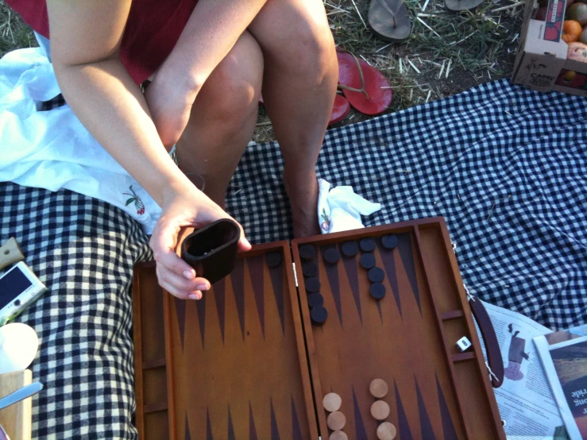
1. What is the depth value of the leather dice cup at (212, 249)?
Maybe 86.4 cm.
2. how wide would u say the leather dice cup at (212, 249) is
Best guess: 7.8 cm.
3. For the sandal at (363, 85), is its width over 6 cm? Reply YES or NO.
YES
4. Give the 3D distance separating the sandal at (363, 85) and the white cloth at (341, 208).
~32.6 cm
